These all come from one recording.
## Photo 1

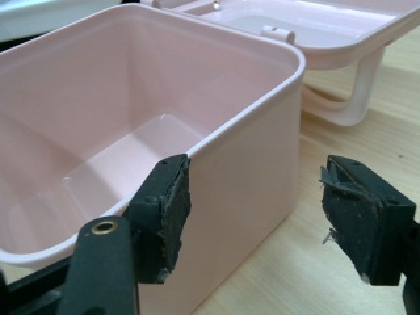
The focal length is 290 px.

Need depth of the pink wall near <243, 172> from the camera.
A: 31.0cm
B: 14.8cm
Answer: B
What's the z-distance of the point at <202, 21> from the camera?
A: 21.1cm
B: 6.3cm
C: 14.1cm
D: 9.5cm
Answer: A
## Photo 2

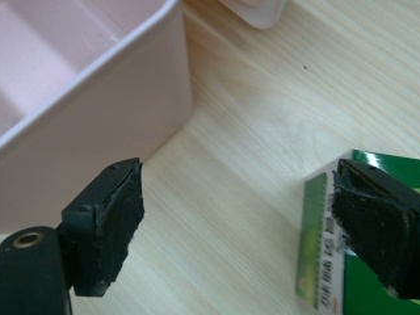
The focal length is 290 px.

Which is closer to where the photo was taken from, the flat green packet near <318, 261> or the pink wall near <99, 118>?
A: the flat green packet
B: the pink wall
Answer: B
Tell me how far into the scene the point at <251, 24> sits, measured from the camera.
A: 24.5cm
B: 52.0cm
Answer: A
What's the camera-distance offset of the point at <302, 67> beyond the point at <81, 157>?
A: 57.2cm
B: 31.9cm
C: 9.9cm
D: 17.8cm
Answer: C
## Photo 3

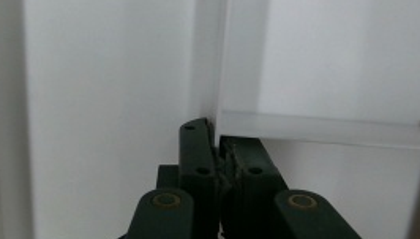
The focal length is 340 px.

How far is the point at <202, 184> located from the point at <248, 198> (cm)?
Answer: 1.1cm
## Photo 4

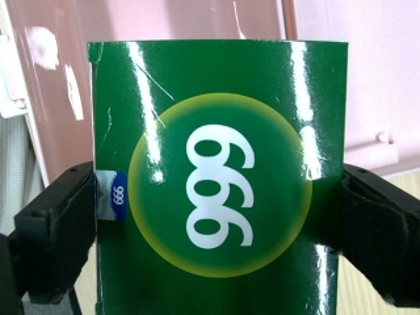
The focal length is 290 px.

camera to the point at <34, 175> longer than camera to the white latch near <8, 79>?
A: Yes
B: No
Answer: A
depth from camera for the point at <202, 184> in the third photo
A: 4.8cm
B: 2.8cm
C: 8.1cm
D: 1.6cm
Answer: C
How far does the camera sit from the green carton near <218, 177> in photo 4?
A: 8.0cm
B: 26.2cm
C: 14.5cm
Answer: A
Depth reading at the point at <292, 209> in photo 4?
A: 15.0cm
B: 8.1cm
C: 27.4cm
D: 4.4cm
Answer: B
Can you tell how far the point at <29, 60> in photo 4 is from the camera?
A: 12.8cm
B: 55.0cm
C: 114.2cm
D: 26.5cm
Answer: D
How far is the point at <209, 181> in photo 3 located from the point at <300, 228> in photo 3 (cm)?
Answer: 2.4cm
